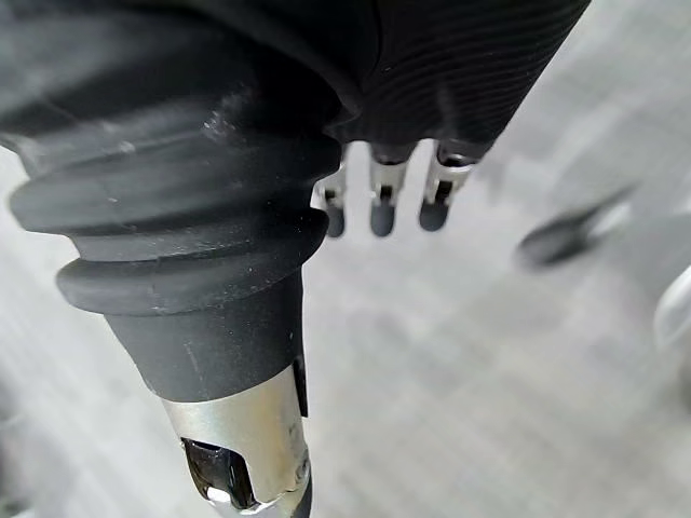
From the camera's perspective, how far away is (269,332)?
0.237 feet

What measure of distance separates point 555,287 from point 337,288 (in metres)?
0.360

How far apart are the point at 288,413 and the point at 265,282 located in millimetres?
39

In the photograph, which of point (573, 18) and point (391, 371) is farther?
point (391, 371)

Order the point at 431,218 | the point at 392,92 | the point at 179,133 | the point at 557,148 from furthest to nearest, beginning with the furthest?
the point at 557,148
the point at 431,218
the point at 392,92
the point at 179,133

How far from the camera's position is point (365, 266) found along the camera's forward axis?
1.994ft

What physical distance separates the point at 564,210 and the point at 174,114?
0.585 meters

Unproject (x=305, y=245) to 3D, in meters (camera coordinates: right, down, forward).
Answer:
(-0.007, -0.006, 0.068)

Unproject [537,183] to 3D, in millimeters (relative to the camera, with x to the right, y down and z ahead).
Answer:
(307, -138, 504)

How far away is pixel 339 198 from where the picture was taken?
0.150 m

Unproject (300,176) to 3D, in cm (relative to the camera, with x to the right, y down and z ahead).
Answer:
(-0.7, -1.8, 6.1)

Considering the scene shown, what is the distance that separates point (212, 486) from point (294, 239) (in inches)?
2.56

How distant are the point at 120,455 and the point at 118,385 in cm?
21.0

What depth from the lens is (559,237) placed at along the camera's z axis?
0.503 metres

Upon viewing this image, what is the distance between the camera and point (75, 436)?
0.965 m

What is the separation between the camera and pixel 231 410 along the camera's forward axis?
0.074 m

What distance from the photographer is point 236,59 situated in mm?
46

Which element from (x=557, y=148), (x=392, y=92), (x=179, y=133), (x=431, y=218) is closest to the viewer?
(x=179, y=133)

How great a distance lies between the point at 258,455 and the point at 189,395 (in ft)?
0.077

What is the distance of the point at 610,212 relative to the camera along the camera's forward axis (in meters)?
0.477

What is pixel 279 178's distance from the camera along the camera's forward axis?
5.8 cm

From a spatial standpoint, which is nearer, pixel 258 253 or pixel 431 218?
pixel 258 253
